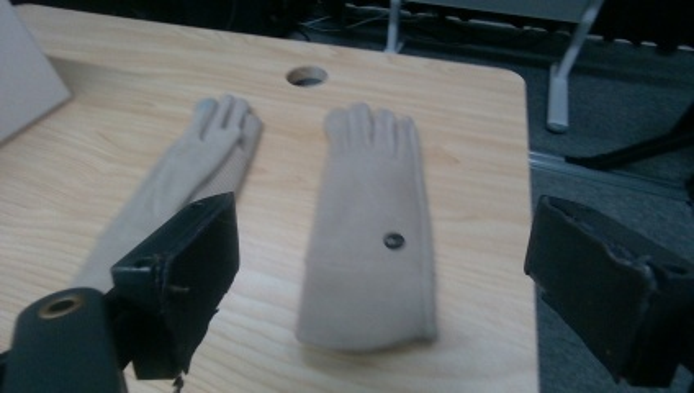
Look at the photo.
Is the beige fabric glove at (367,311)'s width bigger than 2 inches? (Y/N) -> Y
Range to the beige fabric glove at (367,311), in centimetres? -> Around 21.4 centimetres
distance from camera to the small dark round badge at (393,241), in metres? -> Around 0.248 metres
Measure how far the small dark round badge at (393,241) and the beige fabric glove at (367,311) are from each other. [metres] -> Around 0.055 metres
